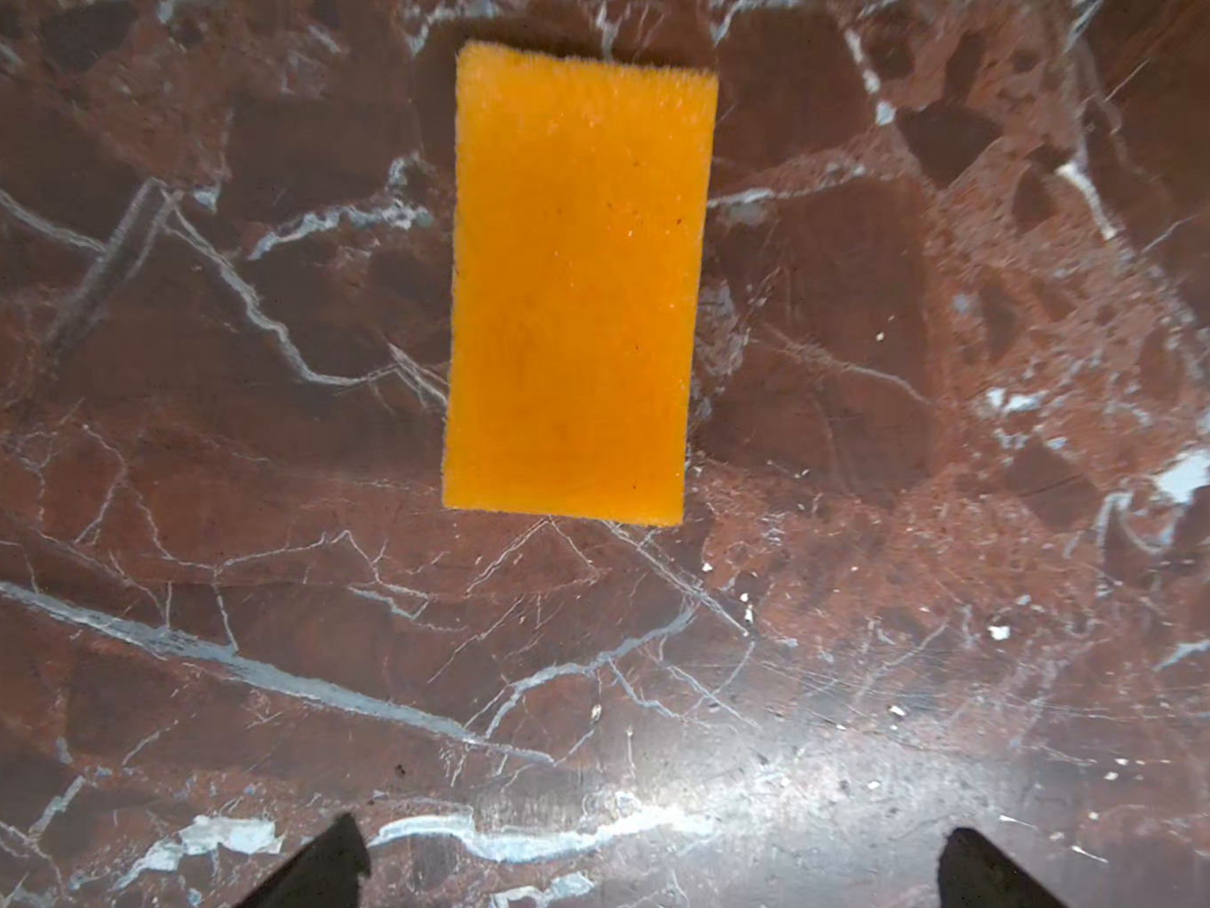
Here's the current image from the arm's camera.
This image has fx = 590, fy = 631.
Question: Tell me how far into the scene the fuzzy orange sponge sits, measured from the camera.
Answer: The camera is separated from the fuzzy orange sponge by 16.0 cm.

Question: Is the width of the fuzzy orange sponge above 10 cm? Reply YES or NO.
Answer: NO

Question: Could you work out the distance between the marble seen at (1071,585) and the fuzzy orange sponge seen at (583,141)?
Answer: The actual distance between the marble seen at (1071,585) and the fuzzy orange sponge seen at (583,141) is close to 20.1 cm.

